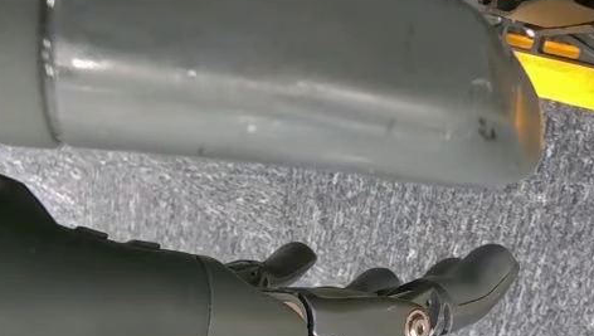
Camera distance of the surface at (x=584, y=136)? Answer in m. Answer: 0.458 m
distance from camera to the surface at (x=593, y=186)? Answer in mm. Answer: 455 mm
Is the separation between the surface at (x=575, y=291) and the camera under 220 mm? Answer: no
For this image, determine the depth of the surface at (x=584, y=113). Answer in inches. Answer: 18.0 in
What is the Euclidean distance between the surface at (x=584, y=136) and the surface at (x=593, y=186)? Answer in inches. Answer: 1.7 in
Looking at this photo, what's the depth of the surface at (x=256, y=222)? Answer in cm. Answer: 63.1 cm
